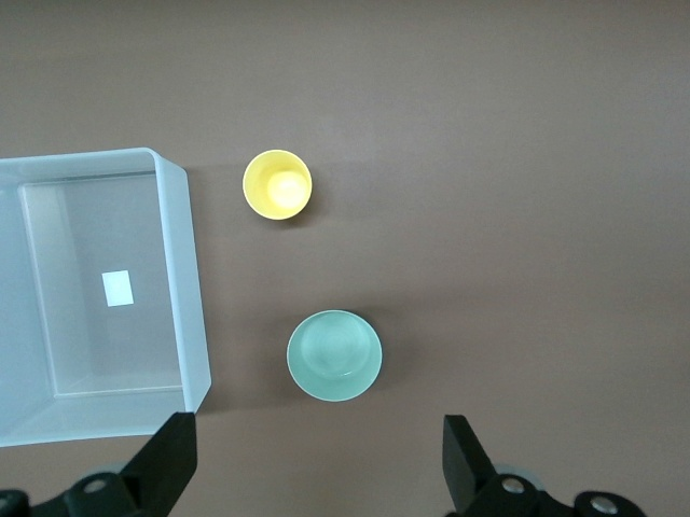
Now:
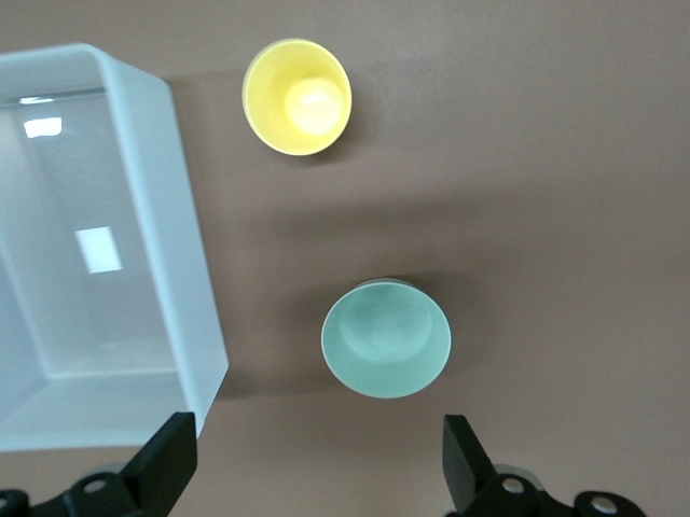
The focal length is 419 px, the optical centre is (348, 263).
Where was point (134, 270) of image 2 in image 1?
[144, 304]
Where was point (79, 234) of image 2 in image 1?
[104, 275]
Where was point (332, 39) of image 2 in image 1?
[300, 147]
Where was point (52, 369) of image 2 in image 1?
[60, 389]
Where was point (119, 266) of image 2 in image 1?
[132, 301]
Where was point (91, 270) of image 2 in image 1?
[108, 304]
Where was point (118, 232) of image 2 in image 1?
[135, 274]
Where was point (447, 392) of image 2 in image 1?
[384, 402]
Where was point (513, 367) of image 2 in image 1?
[432, 380]
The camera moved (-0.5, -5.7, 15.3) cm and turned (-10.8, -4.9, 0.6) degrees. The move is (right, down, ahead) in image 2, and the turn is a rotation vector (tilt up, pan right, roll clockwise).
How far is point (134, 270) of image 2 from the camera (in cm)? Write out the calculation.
In image 1: (144, 304)
Lens distortion: small
With the camera's turn undone = (144, 304) rotated by (10.8, 4.9, -0.6) degrees = (187, 227)
Parallax in x = 187 - 134 = 53 px
Pixels from centre = 187 - 348 = -161 px
Depth = (focal length * move right - pixels from centre * move ahead) / parallax = (419 * (-0.5) - (-161) * 15.3) / 53 = (-209.5 - (-2463.3)) / 53 = 2253.8 / 53 = 42.5 cm
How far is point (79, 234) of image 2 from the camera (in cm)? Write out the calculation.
In image 1: (104, 275)
Lens distortion: small
With the camera's turn undone = (104, 275) rotated by (10.8, 4.9, -0.6) degrees = (147, 199)
Parallax in x = 147 - 79 = 68 px
Pixels from centre = 147 - 348 = -201 px
Depth = (focal length * move right - pixels from centre * move ahead) / parallax = (419 * (-0.5) - (-201) * 15.3) / 68 = (-209.5 - (-3075.3)) / 68 = 2865.8 / 68 = 42.1 cm
